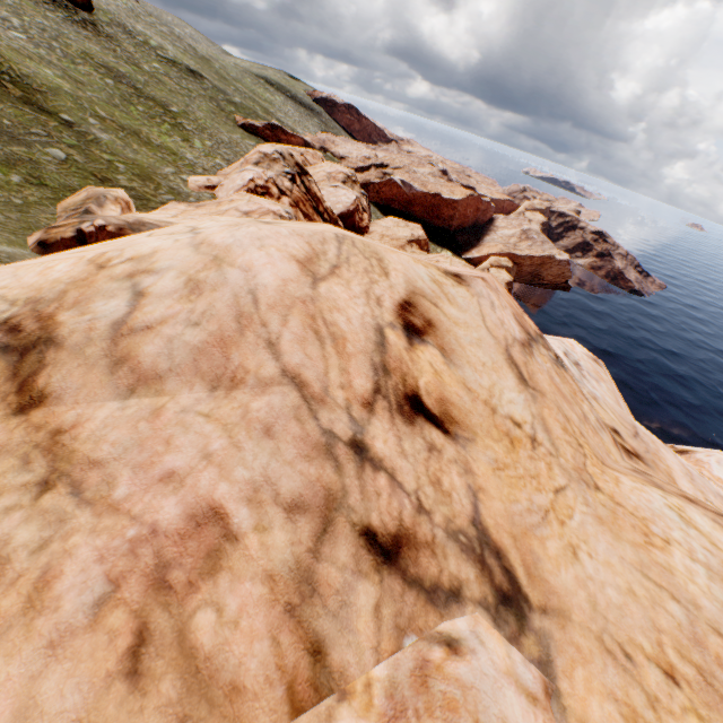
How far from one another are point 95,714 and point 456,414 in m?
4.32

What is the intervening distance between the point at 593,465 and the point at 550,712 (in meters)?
4.28

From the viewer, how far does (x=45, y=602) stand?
2355 millimetres

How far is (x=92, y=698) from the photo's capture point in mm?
2150

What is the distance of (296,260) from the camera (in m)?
5.10

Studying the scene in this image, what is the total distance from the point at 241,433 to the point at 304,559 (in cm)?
124

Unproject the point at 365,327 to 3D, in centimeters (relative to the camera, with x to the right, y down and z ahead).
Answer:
(6, -48, 507)

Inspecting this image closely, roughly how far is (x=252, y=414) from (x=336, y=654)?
6.78 ft

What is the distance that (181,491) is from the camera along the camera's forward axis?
2.95 m

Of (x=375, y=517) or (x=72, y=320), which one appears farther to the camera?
(x=72, y=320)

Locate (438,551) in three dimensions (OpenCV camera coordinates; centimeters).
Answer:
(71, 175, 333)

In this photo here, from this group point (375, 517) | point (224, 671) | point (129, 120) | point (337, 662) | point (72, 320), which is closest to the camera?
point (224, 671)

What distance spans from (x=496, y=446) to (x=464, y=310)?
2877 millimetres

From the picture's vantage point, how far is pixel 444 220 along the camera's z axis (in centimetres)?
7981

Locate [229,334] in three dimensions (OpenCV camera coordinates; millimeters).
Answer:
(-1465, -295, 4023)

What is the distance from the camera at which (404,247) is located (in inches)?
2231

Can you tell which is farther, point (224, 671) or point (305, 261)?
point (305, 261)

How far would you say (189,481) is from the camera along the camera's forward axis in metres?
3.02

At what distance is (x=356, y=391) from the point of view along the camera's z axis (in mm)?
4305

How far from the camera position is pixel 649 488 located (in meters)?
6.34

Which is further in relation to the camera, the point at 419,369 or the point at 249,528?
the point at 419,369

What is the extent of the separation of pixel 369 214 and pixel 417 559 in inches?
2433

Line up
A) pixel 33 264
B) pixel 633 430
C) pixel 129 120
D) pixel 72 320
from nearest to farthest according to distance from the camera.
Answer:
pixel 72 320 → pixel 33 264 → pixel 633 430 → pixel 129 120
